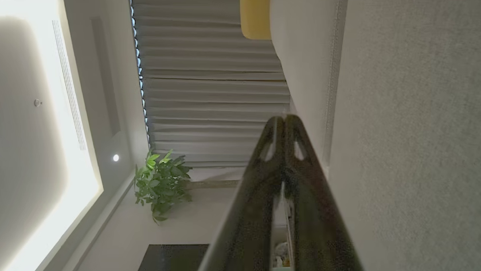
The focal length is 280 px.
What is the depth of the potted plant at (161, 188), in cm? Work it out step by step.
True size ≈ 79.5 cm
Opposite edges: (161, 221), (162, 154)
Size in the image = √((162 - 161)² + (221 - 154)²) = 67 px
Distance = focal length · true size / size in the image = 280 · 79.5 / 67 = 332.2 cm
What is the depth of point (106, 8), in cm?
339.4
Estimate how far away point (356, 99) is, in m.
0.30
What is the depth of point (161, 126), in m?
4.02
